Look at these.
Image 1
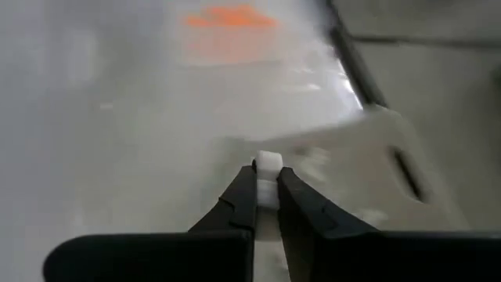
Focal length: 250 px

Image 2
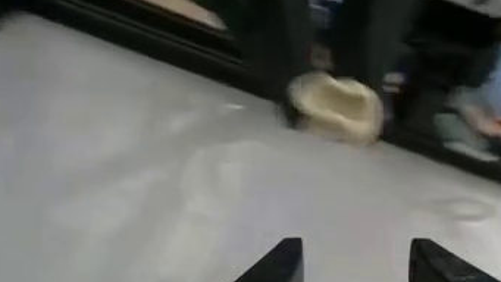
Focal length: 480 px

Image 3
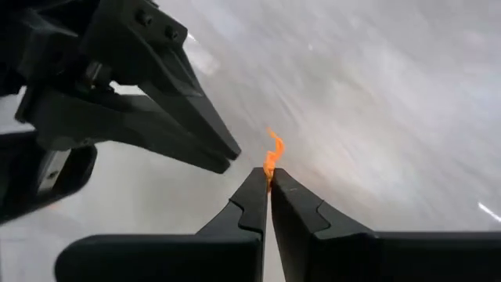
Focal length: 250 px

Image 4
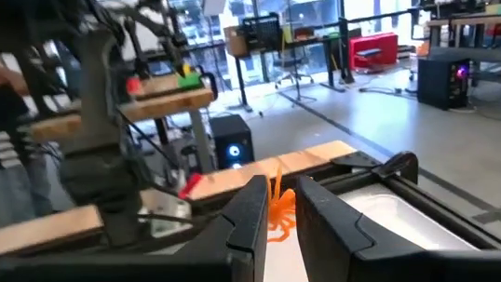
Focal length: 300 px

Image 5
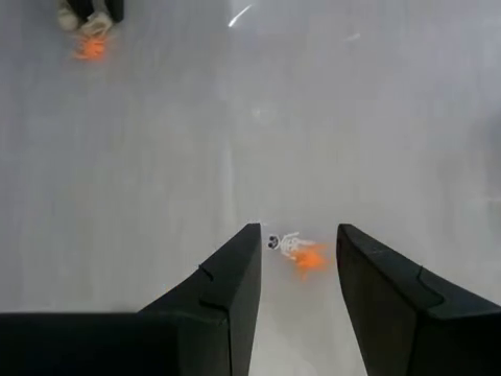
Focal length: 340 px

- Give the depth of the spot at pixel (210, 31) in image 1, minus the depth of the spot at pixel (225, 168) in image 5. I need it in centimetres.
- 7.7 cm
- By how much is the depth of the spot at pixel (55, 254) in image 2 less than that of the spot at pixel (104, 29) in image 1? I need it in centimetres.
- 4.7 cm
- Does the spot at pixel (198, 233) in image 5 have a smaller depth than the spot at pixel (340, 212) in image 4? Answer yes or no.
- no
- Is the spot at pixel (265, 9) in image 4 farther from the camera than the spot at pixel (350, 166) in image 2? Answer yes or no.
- yes
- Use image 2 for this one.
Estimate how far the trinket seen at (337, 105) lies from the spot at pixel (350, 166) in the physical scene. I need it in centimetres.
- 28.2 cm
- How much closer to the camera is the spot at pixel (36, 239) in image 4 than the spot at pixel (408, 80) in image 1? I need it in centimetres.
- 140.8 cm
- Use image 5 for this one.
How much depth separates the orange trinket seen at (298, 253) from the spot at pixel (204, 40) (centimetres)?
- 4.8 cm
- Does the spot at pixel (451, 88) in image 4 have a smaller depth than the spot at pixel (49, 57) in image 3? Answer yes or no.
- no
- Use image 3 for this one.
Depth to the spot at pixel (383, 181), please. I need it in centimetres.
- 12.2 cm
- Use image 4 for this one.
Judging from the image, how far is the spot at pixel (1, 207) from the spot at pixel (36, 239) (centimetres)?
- 240.4 cm
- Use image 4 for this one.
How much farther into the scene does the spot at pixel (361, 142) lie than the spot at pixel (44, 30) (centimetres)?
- 231.9 cm
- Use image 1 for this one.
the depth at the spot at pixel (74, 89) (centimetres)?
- 25.5 cm
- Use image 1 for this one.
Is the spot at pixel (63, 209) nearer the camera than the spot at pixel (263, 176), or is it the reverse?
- the spot at pixel (263, 176)
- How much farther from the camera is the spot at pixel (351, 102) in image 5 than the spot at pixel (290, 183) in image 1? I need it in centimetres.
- 16.9 cm
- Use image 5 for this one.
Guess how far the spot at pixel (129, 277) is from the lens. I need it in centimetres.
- 25.5 cm
